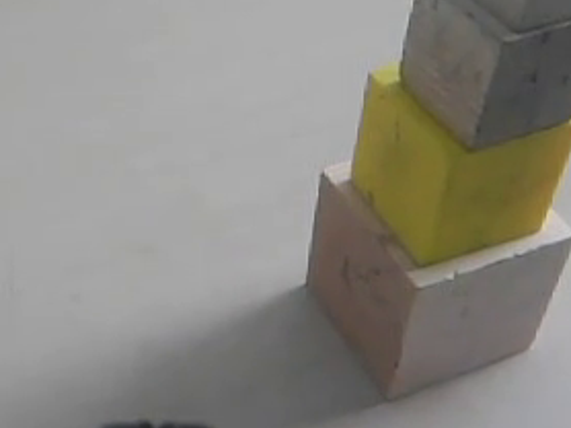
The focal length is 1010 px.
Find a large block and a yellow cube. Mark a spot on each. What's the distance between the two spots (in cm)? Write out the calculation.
Large block: pixel (426, 326), depth ≈ 43.4 cm
Yellow cube: pixel (448, 198), depth ≈ 39.4 cm
Offset across the image ≈ 5.3 cm
Depth offset = 43.4 − 39.4 = 4.0 cm
Total distance = √(offset across the image² + depth offset²) = √(5.3² + 4.0²) = 6.6 cm
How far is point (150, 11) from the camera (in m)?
0.694
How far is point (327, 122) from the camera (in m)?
0.608
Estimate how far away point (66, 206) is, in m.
0.561
